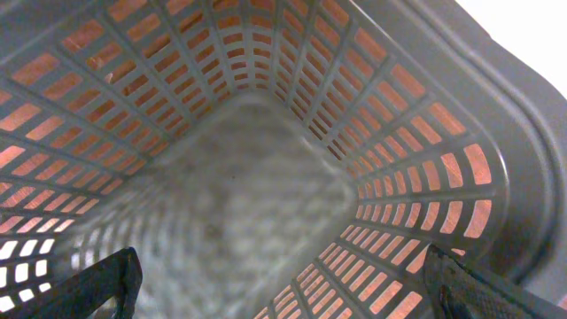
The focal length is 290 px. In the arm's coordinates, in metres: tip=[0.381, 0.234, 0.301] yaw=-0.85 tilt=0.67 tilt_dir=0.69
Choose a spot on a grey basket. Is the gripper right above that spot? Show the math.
Grey basket: at (426, 132)
Where the gripper would land: (276, 232)
Offset right in the picture ~ 0.106 m
Offset up in the picture ~ 0.078 m
Picture right, in the arm's axes = (cos(yaw), sin(yaw)) = (cos(-0.85), sin(-0.85)) = (0.660, -0.751)
Picture up, in the arm's axes = (-sin(yaw), cos(yaw)) = (0.751, 0.660)
Move = offset right * picture right + offset up * picture up = 0.106 * (0.660, -0.751) + 0.078 * (0.751, 0.660) = (0.129, -0.028) m
Target = tip + move = (0.381, 0.234) + (0.129, -0.028) = (0.510, 0.206) m
Distance to move = sqrt(0.129**2 + (-0.028)**2) = 0.132 m
Lined up (within 0.02 m)? 0.132 >= 0.02, so no
